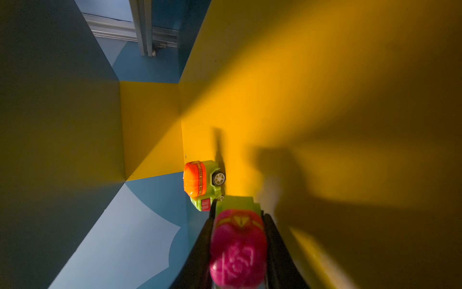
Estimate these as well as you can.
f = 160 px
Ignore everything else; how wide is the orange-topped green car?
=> 36 mm
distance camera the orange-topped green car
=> 152 mm
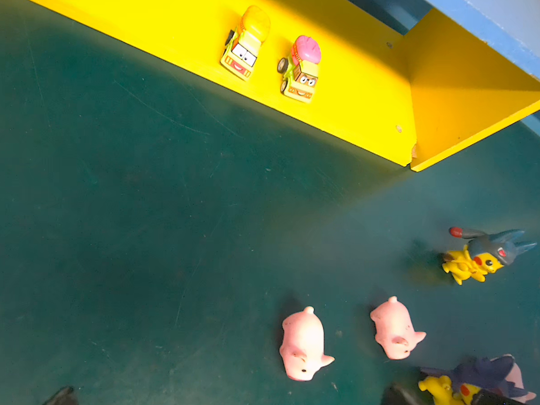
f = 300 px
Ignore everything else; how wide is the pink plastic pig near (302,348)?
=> 33 mm
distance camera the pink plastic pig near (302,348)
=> 216 mm
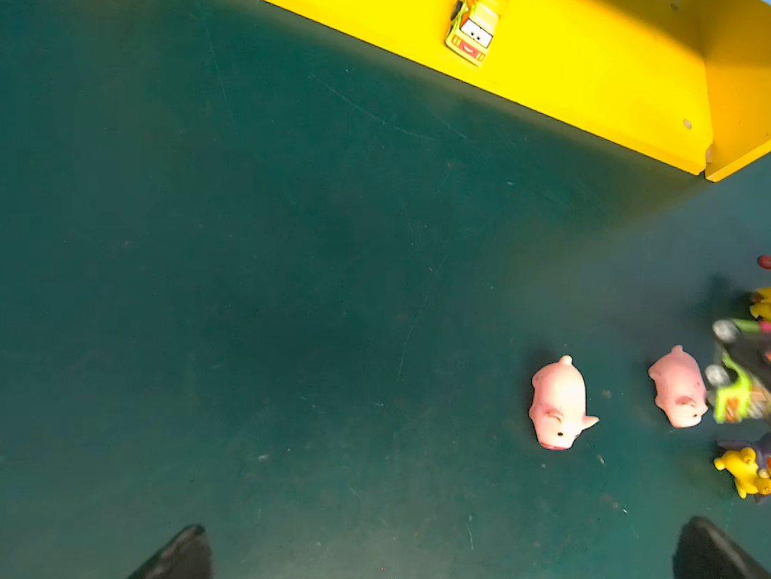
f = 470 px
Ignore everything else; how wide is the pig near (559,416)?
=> 34 mm
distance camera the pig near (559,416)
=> 259 mm
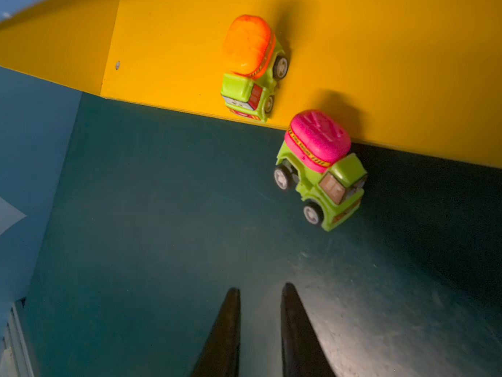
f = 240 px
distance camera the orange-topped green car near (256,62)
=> 134 mm
